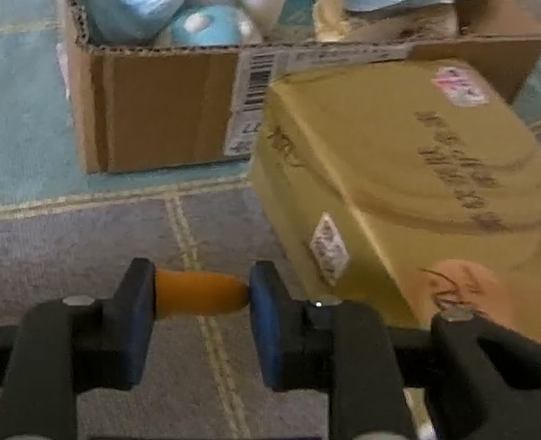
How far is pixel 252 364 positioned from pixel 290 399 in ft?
0.060

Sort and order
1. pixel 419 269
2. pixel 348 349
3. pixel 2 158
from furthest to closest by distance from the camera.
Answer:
1. pixel 2 158
2. pixel 419 269
3. pixel 348 349

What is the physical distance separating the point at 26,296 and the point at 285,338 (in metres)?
0.139

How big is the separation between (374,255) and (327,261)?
0.097 feet

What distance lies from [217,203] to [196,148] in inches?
0.96

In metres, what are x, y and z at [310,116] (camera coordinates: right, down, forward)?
(0.014, -0.035, 0.204)

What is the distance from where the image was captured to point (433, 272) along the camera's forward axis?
170mm

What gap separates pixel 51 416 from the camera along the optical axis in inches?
2.69

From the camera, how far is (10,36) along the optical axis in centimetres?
29.3

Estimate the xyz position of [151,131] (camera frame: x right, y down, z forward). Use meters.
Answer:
(-0.046, -0.034, 0.230)

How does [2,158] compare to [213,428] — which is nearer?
[213,428]

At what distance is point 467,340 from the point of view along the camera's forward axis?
0.090m

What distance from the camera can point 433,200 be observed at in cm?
18.7

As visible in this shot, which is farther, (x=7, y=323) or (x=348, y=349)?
(x=7, y=323)

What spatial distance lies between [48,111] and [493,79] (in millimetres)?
213

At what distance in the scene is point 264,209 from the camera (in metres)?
0.246

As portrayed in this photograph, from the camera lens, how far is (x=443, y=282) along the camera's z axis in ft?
0.551

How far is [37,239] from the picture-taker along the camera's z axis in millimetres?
222

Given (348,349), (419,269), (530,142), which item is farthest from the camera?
(530,142)

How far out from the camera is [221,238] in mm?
240

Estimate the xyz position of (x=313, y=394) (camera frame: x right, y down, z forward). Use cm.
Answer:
(1.6, 6.1, 20.5)

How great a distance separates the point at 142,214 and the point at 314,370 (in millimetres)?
155

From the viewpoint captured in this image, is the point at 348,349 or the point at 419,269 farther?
the point at 419,269
